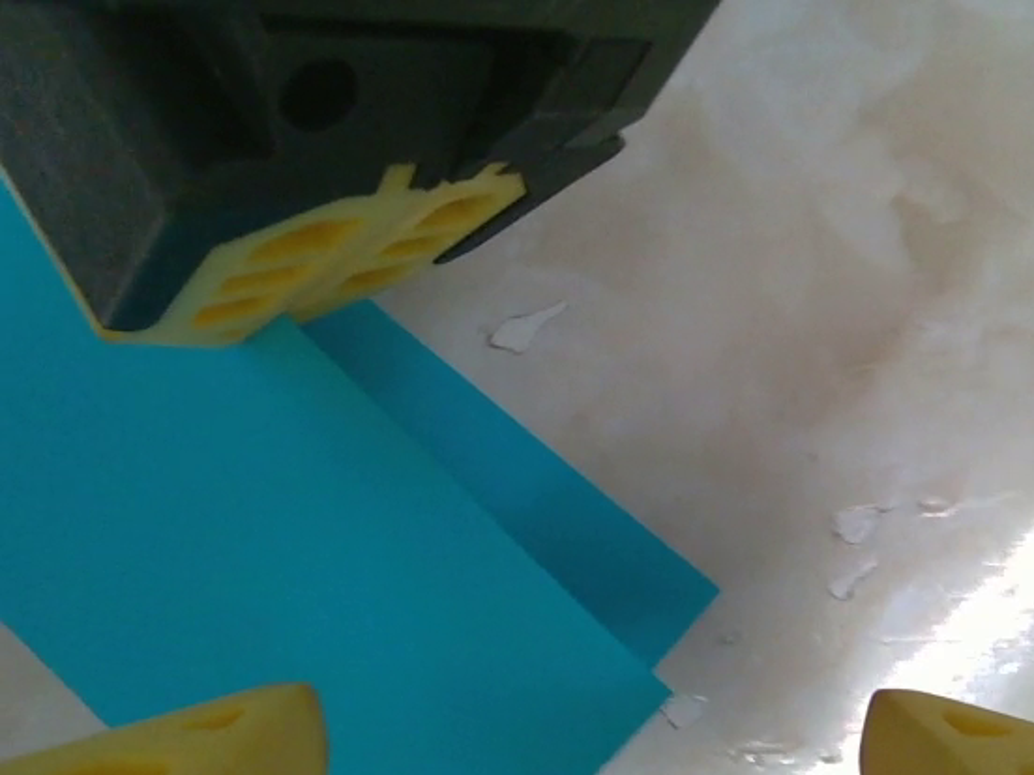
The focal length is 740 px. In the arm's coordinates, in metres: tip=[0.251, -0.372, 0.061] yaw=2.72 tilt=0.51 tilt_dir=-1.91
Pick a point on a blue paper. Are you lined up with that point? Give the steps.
Blue paper: at (613, 566)
Where the gripper would land: (604, 649)
Gap right in the picture: about 0.002 m
Gap up in the picture: about 0.015 m
Picture right, in the arm's axes = (cos(yaw), sin(yaw)) = (cos(2.72), sin(2.72)) = (-0.912, 0.409)
Picture up, in the arm's axes = (-sin(yaw), cos(yaw)) = (-0.409, -0.912)
Move = gap right * picture right + gap up * picture up = 0.002 * (-0.912, 0.409) + 0.015 * (-0.409, -0.912) = (-0.008, -0.013) m
Goal = tip + move = (0.251, -0.372) + (-0.008, -0.013) = (0.243, -0.385) m
Distance to move = sqrt((-0.008)^2 + (-0.013)^2) = 0.015 m
Lined up (within 0.02 m)? 0.015 < 0.02, so yes
